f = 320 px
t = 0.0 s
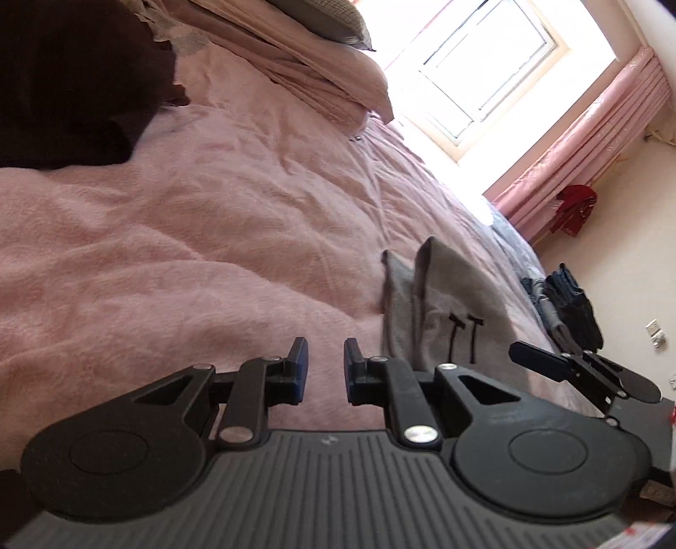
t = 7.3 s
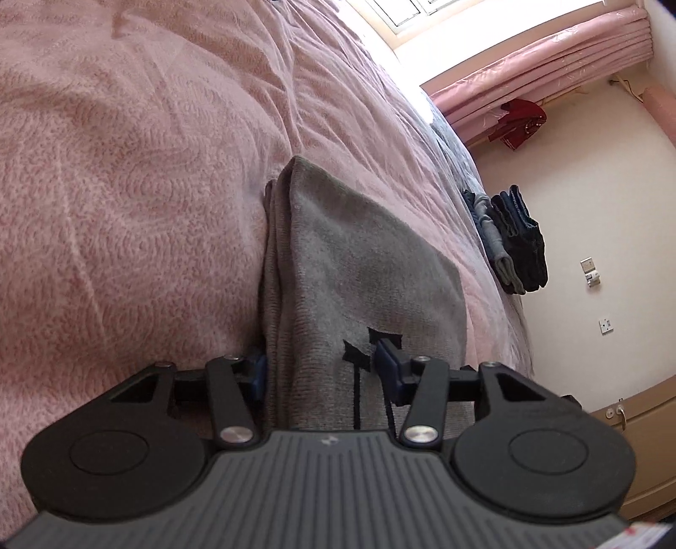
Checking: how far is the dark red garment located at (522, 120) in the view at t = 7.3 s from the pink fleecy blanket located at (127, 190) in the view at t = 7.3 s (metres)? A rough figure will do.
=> about 2.48 m
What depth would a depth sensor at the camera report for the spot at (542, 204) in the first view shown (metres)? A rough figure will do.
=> about 1.95 m
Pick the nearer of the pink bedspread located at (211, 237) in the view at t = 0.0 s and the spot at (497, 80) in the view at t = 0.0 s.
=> the pink bedspread located at (211, 237) in the view at t = 0.0 s
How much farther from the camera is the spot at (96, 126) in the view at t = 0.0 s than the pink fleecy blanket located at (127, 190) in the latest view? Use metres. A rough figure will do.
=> 0.09 m
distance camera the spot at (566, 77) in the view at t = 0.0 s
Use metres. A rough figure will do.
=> about 1.66 m
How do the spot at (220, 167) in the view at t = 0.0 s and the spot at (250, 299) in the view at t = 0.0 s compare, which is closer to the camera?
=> the spot at (250, 299) in the view at t = 0.0 s
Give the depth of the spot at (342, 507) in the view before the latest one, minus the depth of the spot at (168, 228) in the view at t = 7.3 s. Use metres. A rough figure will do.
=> -0.06 m
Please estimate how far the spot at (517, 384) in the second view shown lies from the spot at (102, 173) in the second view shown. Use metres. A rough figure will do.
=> about 0.15 m
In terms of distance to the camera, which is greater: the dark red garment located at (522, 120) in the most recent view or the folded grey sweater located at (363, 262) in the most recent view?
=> the dark red garment
